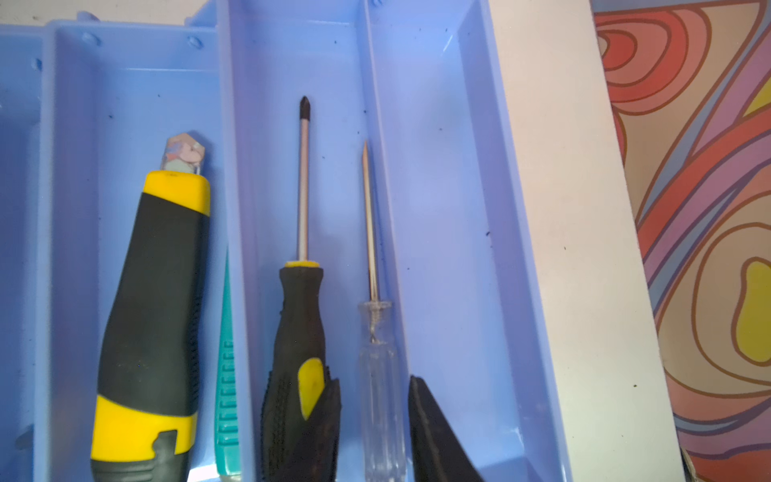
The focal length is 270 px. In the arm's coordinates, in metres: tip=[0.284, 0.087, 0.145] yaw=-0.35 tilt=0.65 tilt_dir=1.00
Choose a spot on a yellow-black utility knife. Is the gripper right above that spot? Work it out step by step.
Yellow-black utility knife: pixel (153, 312)
Where the gripper would land: (359, 374)
Gap right in the picture ≈ -0.093 m
Gap up in the picture ≈ 0.024 m
Picture right, in the arm's axes = (cos(yaw), sin(yaw)) = (cos(-0.35), sin(-0.35)) = (0.939, -0.343)
Picture up, in the arm's axes = (-sin(yaw), cos(yaw)) = (0.343, 0.939)
Move = gap right * picture right + gap up * picture up = -0.093 * (0.939, -0.343) + 0.024 * (0.343, 0.939) = (-0.079, 0.054) m
New position = tip + move = (0.284, 0.087) + (-0.079, 0.054) = (0.205, 0.141) m
Distance to move = sqrt((-0.079)^2 + 0.054^2) = 0.096 m
Lined up (within 0.02 m)? 0.096 >= 0.02, so no
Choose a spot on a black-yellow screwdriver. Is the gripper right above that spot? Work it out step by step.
Black-yellow screwdriver: pixel (300, 317)
Where the gripper would land: (359, 374)
Gap right in the picture ≈ -0.025 m
Gap up in the picture ≈ 0.024 m
Picture right, in the arm's axes = (cos(yaw), sin(yaw)) = (cos(-0.35), sin(-0.35)) = (0.939, -0.343)
Picture up, in the arm's axes = (-sin(yaw), cos(yaw)) = (0.343, 0.939)
Move = gap right * picture right + gap up * picture up = -0.025 * (0.939, -0.343) + 0.024 * (0.343, 0.939) = (-0.015, 0.031) m
New position = tip + move = (0.284, 0.087) + (-0.015, 0.031) = (0.269, 0.118) m
Distance to move = sqrt((-0.015)^2 + 0.031^2) = 0.034 m
Lined up (within 0.02 m)? 0.034 >= 0.02, so no
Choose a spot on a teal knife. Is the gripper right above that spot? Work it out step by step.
Teal knife: pixel (227, 397)
Where the gripper would land: (359, 374)
Gap right in the picture ≈ -0.059 m
Gap up in the picture ≈ -0.013 m
Picture right, in the arm's axes = (cos(yaw), sin(yaw)) = (cos(-0.35), sin(-0.35)) = (0.939, -0.343)
Picture up, in the arm's axes = (-sin(yaw), cos(yaw)) = (0.343, 0.939)
Move = gap right * picture right + gap up * picture up = -0.059 * (0.939, -0.343) + (-0.013) * (0.343, 0.939) = (-0.060, 0.008) m
New position = tip + move = (0.284, 0.087) + (-0.060, 0.008) = (0.224, 0.095) m
Distance to move = sqrt((-0.060)^2 + 0.008^2) = 0.061 m
Lined up (within 0.02 m)? 0.061 >= 0.02, so no
